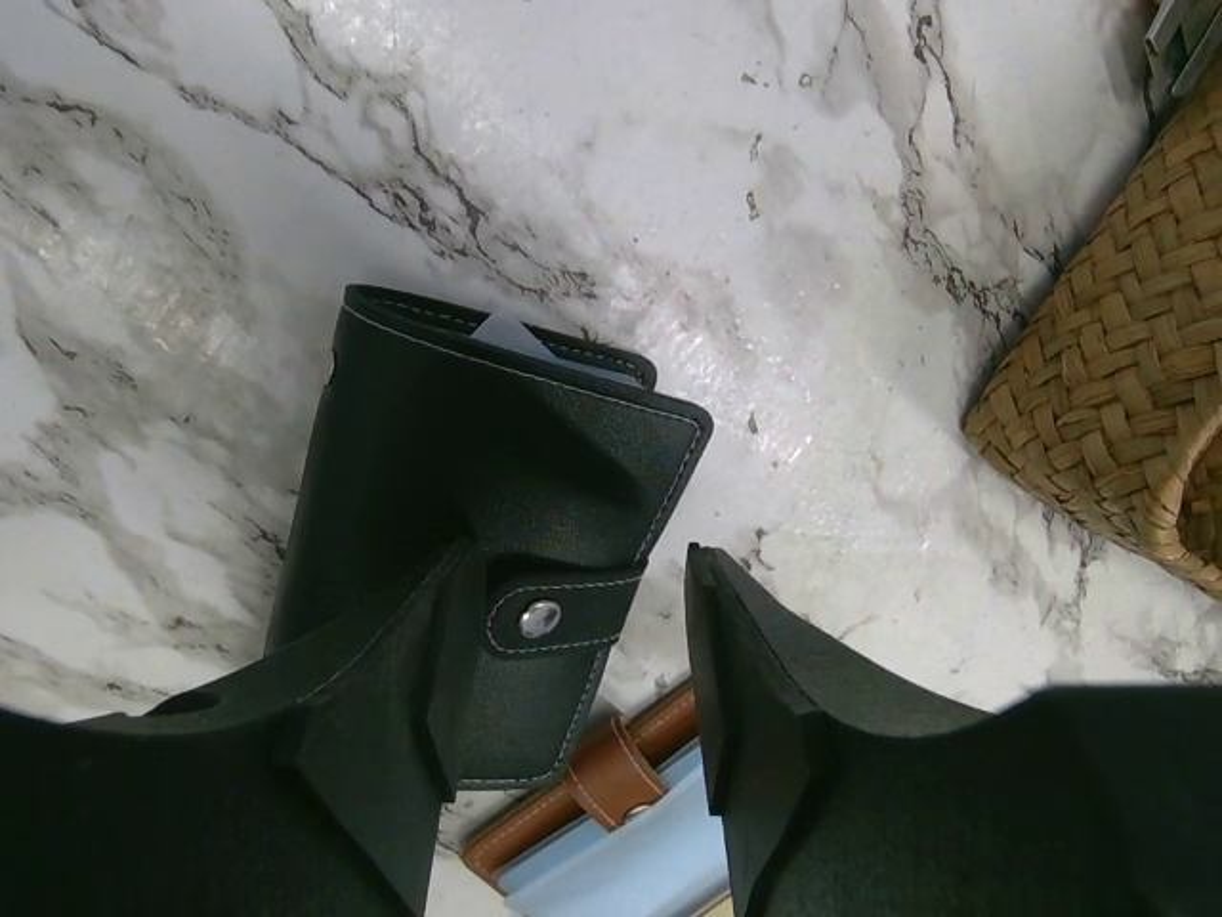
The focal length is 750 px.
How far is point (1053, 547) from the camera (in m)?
0.247
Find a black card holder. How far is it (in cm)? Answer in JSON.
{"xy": [447, 438], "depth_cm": 13.9}
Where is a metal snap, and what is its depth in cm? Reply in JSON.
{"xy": [541, 619], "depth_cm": 15.5}
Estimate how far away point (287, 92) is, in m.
0.137
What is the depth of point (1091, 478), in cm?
17.3
